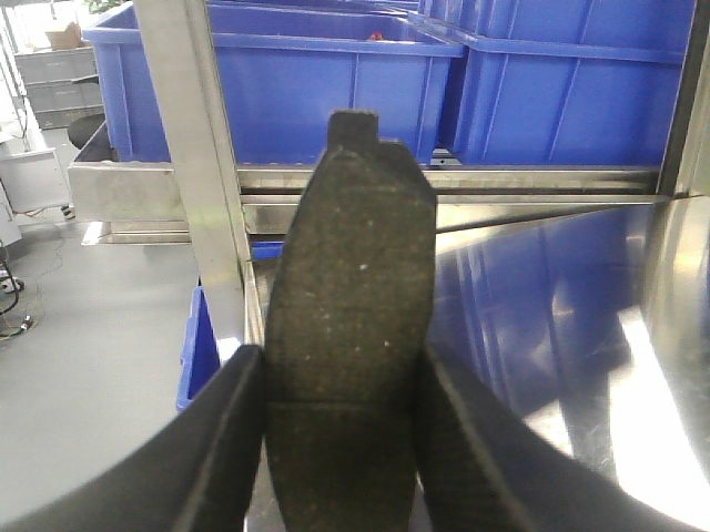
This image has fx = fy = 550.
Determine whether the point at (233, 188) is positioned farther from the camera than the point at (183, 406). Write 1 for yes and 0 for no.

0

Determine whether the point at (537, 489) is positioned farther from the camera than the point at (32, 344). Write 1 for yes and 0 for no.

0

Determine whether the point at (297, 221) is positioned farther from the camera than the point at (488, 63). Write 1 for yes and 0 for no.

0

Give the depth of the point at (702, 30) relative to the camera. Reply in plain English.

The range from the camera to the point at (702, 30) is 64 centimeters.

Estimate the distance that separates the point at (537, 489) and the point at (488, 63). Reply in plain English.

The direct distance between the point at (537, 489) and the point at (488, 63) works out to 70 centimeters.

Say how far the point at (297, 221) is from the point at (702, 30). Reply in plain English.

The distance separating the point at (297, 221) and the point at (702, 30) is roughly 72 centimeters.

